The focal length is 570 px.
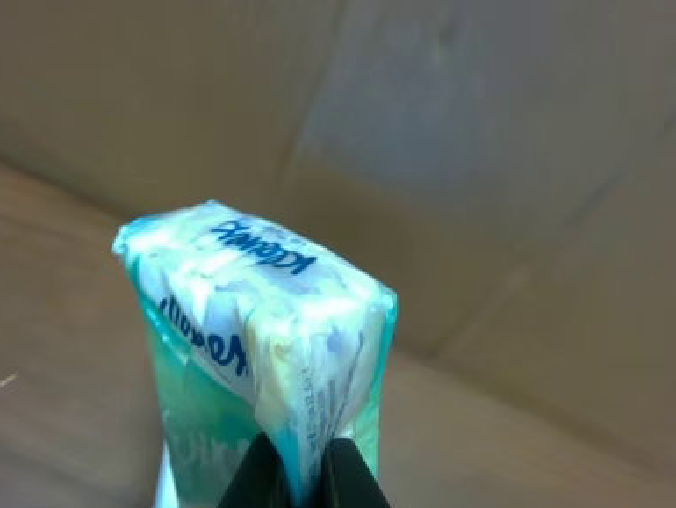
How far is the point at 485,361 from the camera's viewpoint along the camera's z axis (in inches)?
15.56

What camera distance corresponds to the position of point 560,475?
15.65 inches

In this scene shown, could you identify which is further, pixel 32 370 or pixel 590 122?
pixel 32 370

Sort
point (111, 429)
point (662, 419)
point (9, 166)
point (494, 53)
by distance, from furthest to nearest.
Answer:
point (9, 166) > point (662, 419) > point (111, 429) > point (494, 53)

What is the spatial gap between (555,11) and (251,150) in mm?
175

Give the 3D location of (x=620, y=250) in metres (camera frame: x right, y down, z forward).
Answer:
(0.142, -0.002, 0.290)

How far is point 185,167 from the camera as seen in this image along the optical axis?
0.359m

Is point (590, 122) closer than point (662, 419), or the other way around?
point (590, 122)

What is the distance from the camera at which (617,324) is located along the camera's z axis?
12.89 inches

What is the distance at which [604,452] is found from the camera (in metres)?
0.417

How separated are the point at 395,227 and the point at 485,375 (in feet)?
0.474

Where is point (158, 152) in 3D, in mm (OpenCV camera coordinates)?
(-113, -64, 357)

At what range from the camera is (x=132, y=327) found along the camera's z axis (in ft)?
1.211

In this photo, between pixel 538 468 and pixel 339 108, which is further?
pixel 538 468

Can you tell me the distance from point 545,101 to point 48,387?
31.2cm

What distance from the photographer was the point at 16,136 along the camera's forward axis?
0.396m

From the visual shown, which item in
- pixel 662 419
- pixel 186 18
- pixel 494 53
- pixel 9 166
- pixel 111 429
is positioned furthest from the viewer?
pixel 9 166

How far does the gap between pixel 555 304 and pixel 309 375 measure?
28.1 centimetres

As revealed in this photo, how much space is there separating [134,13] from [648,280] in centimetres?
30.0

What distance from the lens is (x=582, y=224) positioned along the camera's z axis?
0.939ft

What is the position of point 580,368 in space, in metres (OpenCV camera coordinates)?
(0.155, 0.073, 0.367)

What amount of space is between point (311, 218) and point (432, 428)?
0.547ft

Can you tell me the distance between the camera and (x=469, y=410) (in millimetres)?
406
